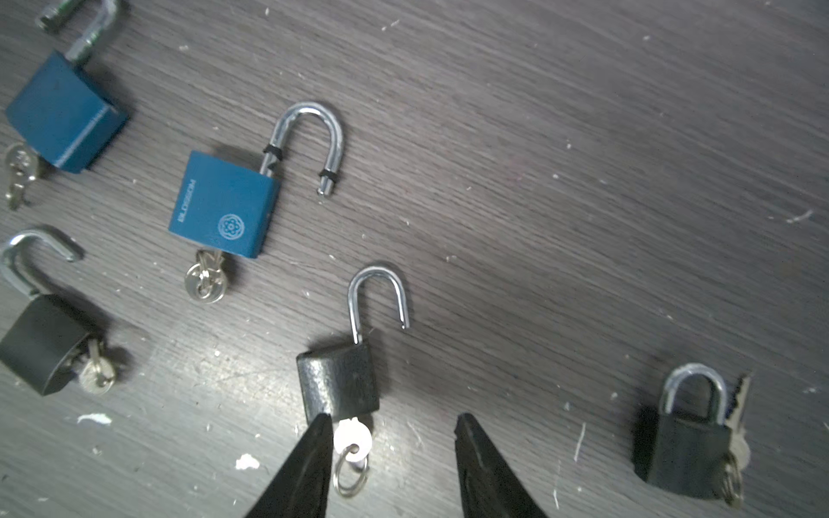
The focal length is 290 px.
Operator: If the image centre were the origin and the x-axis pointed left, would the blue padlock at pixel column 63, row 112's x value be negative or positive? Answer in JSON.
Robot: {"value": "positive"}
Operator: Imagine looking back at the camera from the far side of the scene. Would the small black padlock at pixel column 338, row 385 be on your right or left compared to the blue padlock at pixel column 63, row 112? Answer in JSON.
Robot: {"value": "left"}
